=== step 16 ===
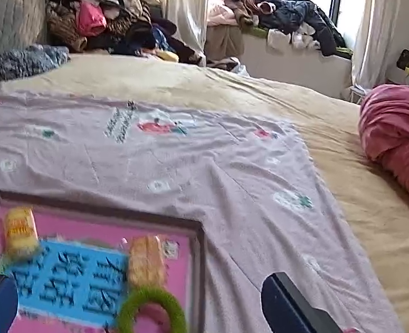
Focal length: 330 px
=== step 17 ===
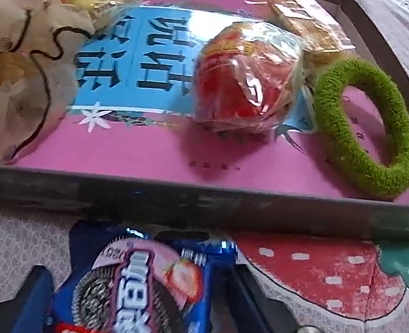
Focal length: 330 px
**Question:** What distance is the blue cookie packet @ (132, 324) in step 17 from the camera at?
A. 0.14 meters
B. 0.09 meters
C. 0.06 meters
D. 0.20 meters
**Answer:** B.

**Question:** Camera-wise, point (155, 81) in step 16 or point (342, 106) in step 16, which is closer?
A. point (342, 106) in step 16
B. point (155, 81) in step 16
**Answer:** B.

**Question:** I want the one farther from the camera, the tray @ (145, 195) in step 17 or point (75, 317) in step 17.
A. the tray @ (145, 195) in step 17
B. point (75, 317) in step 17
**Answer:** A.

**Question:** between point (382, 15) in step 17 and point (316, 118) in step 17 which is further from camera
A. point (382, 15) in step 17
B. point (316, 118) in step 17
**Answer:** A.

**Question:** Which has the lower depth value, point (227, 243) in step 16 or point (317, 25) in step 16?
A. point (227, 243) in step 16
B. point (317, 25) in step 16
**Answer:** A.

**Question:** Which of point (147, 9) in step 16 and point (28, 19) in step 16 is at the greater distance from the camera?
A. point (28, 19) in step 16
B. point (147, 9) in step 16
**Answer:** B.

